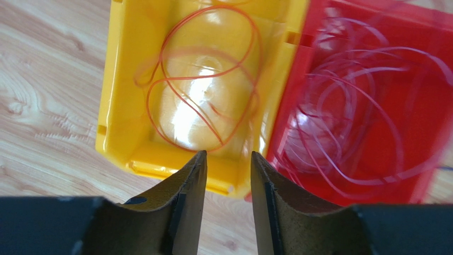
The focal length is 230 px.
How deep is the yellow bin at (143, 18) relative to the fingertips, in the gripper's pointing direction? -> About 89 millimeters
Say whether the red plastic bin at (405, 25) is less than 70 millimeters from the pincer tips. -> No
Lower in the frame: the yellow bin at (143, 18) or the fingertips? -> The fingertips
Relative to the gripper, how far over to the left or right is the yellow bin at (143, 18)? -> Left 63 millimeters
